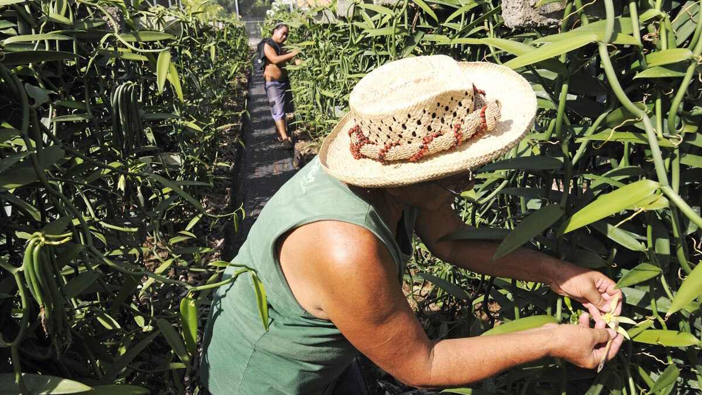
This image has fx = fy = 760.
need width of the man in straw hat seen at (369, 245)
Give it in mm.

around 462 millimeters

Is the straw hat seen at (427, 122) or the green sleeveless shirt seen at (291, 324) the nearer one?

the straw hat

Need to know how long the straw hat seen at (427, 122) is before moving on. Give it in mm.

around 343 millimeters

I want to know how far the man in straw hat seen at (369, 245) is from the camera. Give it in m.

around 1.215 meters

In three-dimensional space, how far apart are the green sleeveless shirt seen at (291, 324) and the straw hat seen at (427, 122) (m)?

around 0.462 meters

